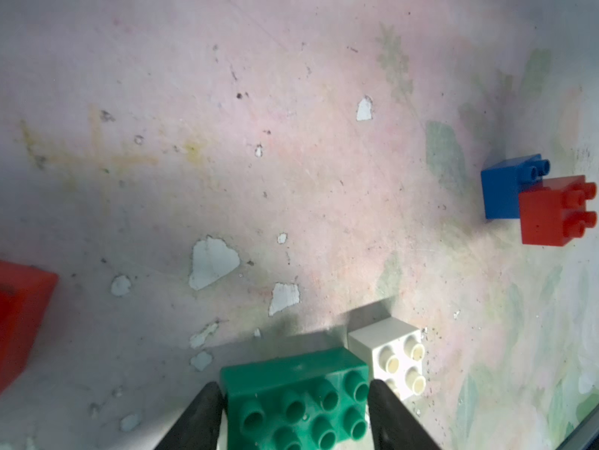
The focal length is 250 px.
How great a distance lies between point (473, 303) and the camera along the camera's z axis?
0.173 metres

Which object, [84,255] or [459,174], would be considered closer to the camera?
[84,255]

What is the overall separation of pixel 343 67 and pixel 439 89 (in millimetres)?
65

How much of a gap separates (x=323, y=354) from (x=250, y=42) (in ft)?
0.417

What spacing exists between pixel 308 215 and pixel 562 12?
0.845ft

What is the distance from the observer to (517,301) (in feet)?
0.654

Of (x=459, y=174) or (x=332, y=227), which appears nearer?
(x=332, y=227)

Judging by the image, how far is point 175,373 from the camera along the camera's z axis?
9.2 centimetres

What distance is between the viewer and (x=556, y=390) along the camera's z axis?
24.3 centimetres

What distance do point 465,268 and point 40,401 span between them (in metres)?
0.215

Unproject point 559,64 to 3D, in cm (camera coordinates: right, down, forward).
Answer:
(19.9, -11.5, 20.5)

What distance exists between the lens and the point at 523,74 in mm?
184

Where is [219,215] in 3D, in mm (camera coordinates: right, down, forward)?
(-31, -3, 98)

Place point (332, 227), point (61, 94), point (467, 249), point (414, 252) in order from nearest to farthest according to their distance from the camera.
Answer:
point (61, 94), point (332, 227), point (414, 252), point (467, 249)

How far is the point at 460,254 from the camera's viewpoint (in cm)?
16.4

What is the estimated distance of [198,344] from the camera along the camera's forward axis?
9.5cm

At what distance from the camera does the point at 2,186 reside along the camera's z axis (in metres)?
0.071

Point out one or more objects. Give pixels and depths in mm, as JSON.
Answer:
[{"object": "white brick", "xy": [390, 359], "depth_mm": 111}, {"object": "green lego brick", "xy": [295, 393], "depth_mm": 90}]
